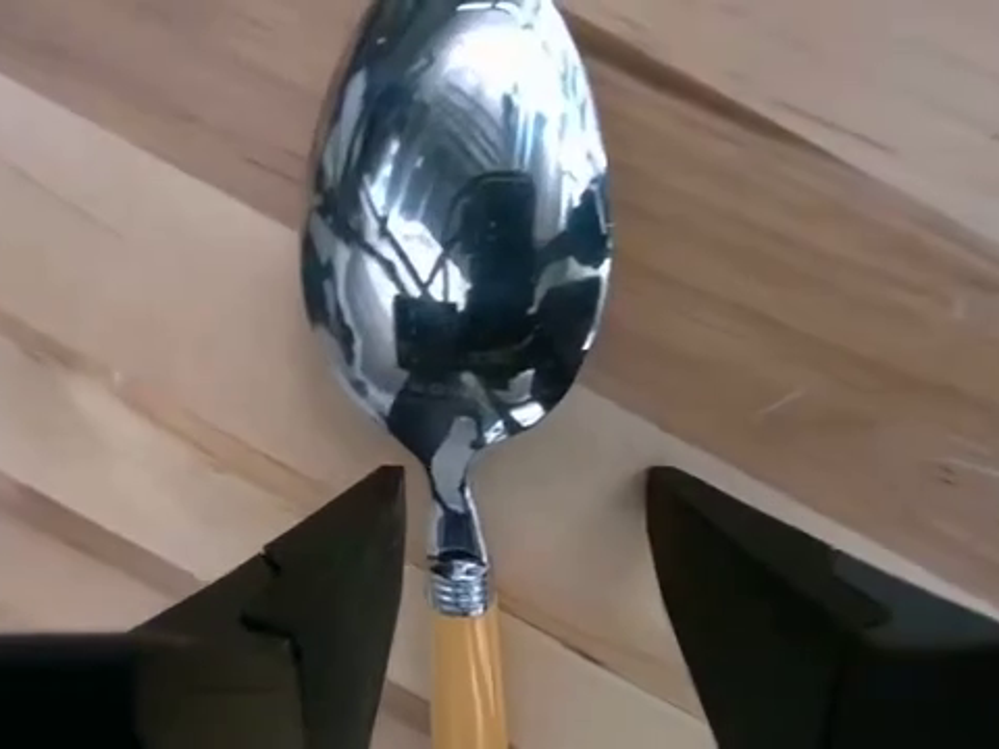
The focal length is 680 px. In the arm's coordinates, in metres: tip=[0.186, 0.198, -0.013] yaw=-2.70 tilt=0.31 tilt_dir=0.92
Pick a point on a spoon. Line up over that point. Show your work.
Spoon: pixel (454, 207)
Spot straight below the gripper: (542, 475)
Gap right in the image ≈ -0.011 m
Gap up in the image ≈ 0.047 m
Image right, in the arm's axes = (cos(yaw), sin(yaw)) = (cos(-2.70), sin(-2.70)) = (-0.904, -0.427)
Image up, in the arm's axes = (-sin(yaw), cos(yaw)) = (0.427, -0.904)
Move = gap right × image right + gap up × image up = -0.011 × (-0.904, -0.427) + 0.047 × (0.427, -0.904) = (0.030, -0.038) m
Target = tip + move = (0.186, 0.198) + (0.030, -0.038) = (0.216, 0.160) m
Length of the move = √(0.030² + (-0.038)²) = 0.048 m
Lined up before moving (within 0.02 m)? 0.048 ≥ 0.02, so no
